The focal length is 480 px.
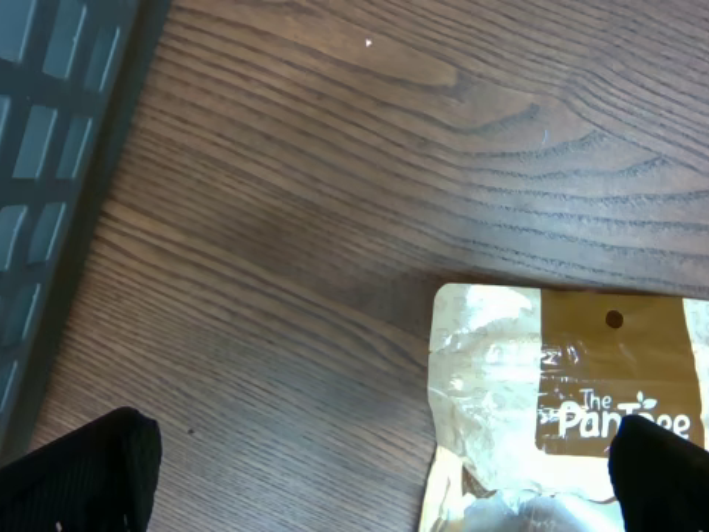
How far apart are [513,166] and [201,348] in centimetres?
18.0

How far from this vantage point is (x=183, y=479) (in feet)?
0.86

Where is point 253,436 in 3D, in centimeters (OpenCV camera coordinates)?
(-5.3, 8.9, 25.4)

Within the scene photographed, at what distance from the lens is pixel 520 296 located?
191 mm

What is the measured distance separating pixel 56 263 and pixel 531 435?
21.2cm

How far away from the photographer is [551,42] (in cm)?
21.3

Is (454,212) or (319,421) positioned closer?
(454,212)

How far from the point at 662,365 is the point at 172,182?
23.8 cm

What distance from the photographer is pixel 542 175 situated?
219 millimetres

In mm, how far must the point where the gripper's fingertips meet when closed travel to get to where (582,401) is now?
126

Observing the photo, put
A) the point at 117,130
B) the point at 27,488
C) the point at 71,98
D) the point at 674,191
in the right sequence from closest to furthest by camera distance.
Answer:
the point at 27,488, the point at 71,98, the point at 674,191, the point at 117,130

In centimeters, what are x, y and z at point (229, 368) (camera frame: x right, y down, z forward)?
(-6.4, 5.3, 25.1)

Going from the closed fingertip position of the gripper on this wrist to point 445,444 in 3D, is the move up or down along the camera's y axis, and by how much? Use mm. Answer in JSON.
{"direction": "down", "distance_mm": 45}

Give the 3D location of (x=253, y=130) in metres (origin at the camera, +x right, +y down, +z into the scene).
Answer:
(-0.049, -0.066, 0.235)

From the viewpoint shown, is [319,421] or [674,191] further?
[319,421]

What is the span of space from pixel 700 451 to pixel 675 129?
188 millimetres

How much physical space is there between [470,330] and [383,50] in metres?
0.14

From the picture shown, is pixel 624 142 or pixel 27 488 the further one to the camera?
pixel 624 142

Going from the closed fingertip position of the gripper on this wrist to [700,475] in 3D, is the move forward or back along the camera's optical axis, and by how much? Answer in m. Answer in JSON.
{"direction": "back", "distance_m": 0.028}

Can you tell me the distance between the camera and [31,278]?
201 millimetres

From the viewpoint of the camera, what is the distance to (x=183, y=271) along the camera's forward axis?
0.25 metres

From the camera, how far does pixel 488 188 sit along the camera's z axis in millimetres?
223

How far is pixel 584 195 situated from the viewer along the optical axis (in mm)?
218

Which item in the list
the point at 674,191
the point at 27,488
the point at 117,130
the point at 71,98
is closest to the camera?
the point at 27,488

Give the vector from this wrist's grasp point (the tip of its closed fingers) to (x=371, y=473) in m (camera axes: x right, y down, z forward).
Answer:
(0.005, 0.073, 0.152)

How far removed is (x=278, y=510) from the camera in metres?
0.26
